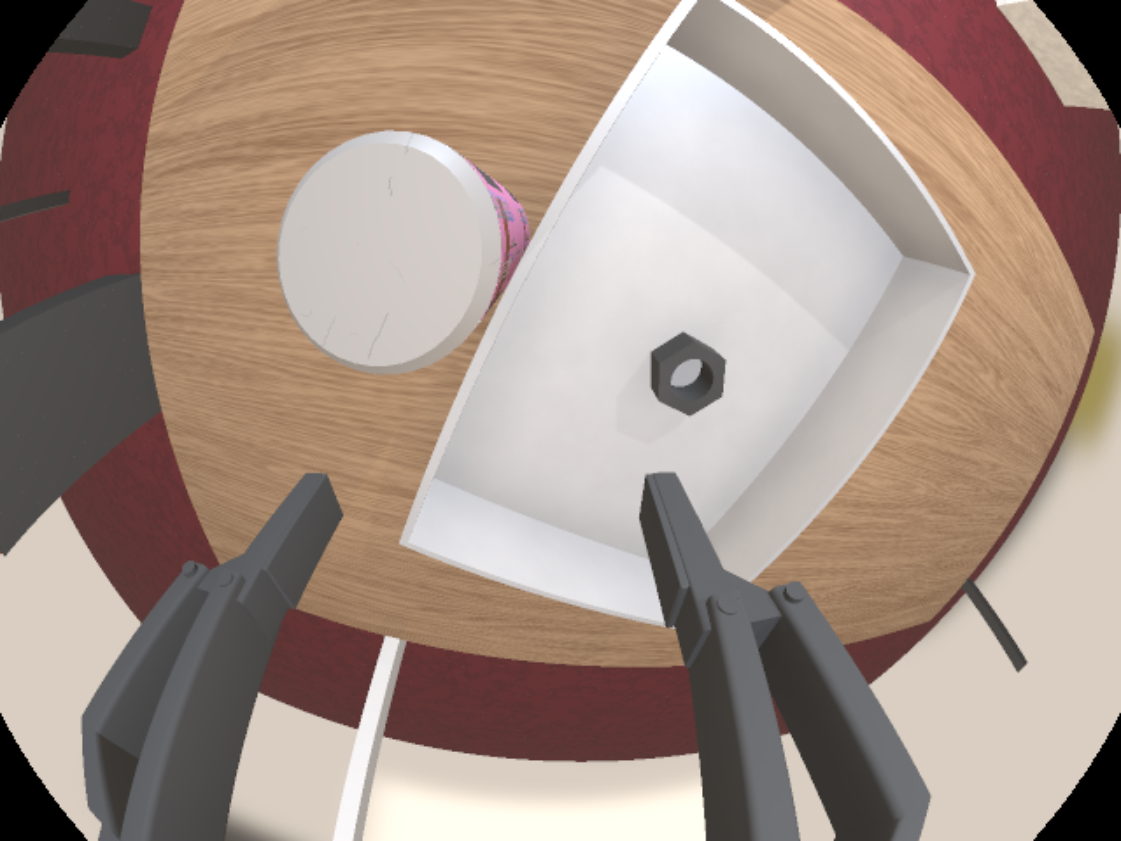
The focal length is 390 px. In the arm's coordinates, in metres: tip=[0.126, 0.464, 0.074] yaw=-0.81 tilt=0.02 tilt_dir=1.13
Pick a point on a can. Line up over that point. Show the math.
Can: pixel (396, 251)
Going straight down, the gripper lands at: (516, 353)
Offset right in the picture ≈ -0.016 m
Offset up in the picture ≈ 0.066 m
Picture right, in the arm's axes = (cos(yaw), sin(yaw)) = (cos(-0.81), sin(-0.81)) = (0.689, -0.724)
Picture up, in the arm's axes = (-sin(yaw), cos(yaw)) = (0.724, 0.689)
Move = offset right · picture right + offset up · picture up = -0.016 · (0.689, -0.724) + 0.066 · (0.724, 0.689) = (0.037, 0.057) m
Goal = tip + move = (0.126, 0.464) + (0.037, 0.057) = (0.163, 0.521) m
Length of the move = √(0.037² + 0.057²) = 0.068 m
Already lined up (within 0.02 m)? 0.068 ≥ 0.02, so no
